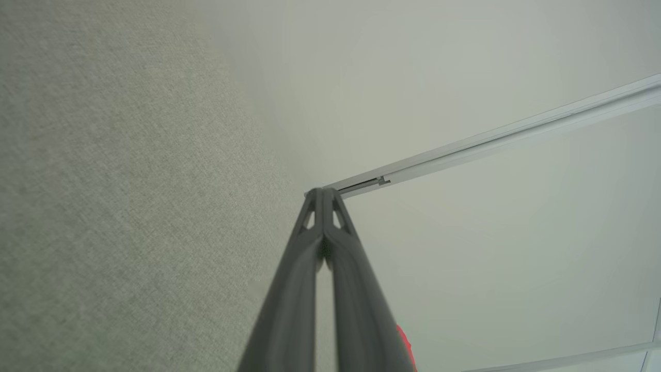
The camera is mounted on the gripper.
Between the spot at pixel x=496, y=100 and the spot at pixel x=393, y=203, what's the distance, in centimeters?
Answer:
That's roughly 37.9 cm.
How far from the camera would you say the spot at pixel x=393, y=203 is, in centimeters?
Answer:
About 77.9 cm from the camera.
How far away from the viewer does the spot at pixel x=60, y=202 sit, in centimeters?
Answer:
Maybe 13.0 cm.
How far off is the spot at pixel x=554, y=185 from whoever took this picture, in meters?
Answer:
0.604 m or so.
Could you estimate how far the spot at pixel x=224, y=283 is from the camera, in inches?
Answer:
Close to 8.4 in.
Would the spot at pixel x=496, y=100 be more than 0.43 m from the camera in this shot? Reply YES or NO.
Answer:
YES
